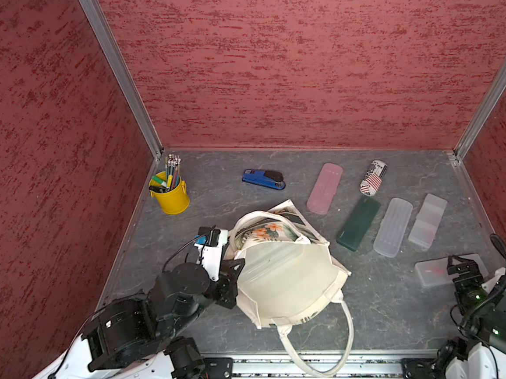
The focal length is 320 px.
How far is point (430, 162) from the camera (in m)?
1.202
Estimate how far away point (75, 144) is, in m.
0.810
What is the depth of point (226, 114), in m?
1.136
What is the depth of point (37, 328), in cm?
69.4
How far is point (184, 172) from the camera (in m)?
1.171
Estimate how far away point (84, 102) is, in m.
0.845
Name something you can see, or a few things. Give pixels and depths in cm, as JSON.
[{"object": "green pencil case", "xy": [359, 222], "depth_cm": 103.3}, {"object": "yellow pen cup", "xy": [167, 185], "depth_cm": 98.6}]
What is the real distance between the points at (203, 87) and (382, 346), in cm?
92.7
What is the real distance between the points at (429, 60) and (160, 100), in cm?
89.3
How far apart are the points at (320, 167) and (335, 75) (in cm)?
32.8
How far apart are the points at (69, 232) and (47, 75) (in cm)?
37.3
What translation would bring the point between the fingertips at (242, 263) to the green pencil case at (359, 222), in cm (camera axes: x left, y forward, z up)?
-32.0, 36.7, 3.9
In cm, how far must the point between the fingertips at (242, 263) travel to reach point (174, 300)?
22.7
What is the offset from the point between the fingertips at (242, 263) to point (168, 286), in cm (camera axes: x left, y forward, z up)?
6.6, -22.5, 2.8
